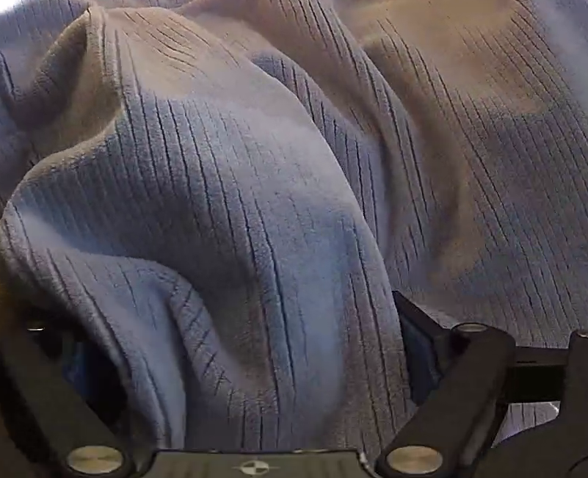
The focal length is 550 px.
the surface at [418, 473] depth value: 6.2 centimetres
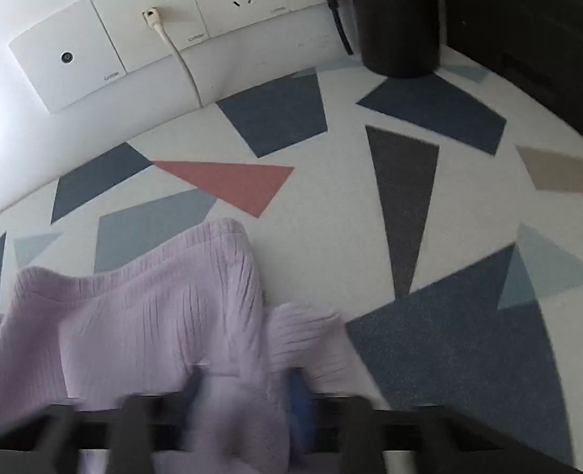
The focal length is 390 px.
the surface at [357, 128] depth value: 30.5 centimetres
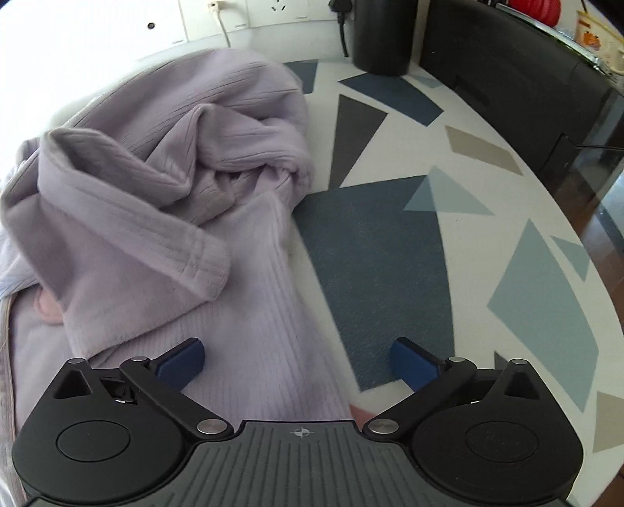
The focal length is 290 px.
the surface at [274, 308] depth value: 13.7 centimetres
